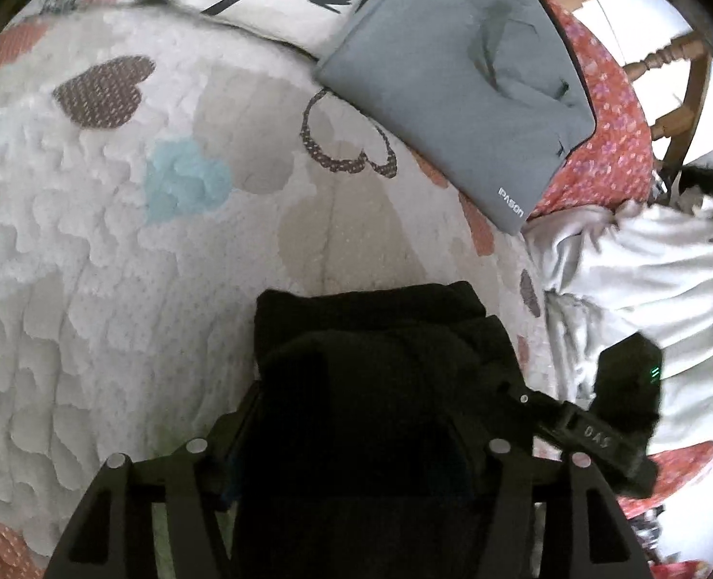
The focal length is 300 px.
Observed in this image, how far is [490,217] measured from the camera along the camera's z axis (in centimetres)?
38.2

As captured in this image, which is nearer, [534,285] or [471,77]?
[471,77]

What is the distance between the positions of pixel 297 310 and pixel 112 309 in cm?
8.6

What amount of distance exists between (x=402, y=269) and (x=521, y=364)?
25.2 centimetres

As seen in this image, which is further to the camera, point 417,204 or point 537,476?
point 417,204

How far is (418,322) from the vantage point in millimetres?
173

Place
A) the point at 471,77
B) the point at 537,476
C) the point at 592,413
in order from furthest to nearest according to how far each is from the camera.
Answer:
the point at 471,77 > the point at 592,413 > the point at 537,476

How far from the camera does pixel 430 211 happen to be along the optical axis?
268mm

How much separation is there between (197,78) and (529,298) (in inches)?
19.36

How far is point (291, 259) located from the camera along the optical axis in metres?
0.152

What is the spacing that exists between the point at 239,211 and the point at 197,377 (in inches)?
3.39

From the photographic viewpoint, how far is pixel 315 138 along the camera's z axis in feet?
0.651

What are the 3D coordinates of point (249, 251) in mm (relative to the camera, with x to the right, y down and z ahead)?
(-53, -19, 139)

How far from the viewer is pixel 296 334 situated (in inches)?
5.24

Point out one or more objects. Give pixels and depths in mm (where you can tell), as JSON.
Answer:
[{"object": "logo", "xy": [511, 203], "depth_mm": 373}, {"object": "heart-patterned quilt", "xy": [109, 225], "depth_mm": 95}, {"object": "black pants", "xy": [374, 331]}, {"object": "wooden chair", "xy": [694, 88]}]

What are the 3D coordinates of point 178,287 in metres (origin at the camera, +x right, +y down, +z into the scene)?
(-0.076, -0.002, 0.111)

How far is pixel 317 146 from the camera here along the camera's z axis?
19.7cm

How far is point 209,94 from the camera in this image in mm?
150
